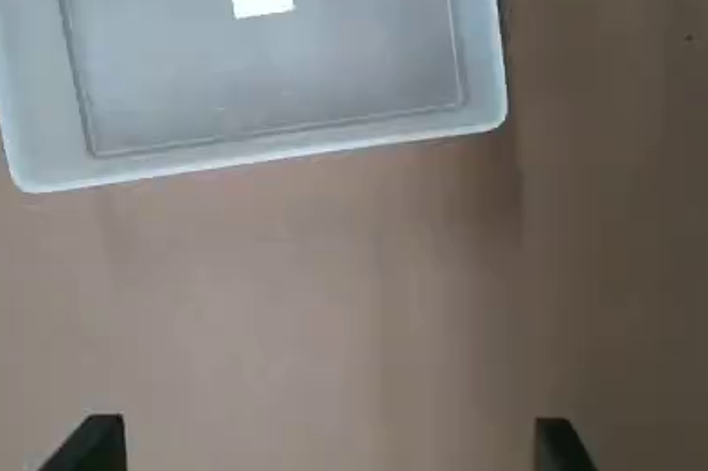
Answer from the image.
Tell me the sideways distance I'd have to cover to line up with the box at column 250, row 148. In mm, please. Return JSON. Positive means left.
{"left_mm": 81}
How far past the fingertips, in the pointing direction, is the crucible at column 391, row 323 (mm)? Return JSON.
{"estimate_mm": null}
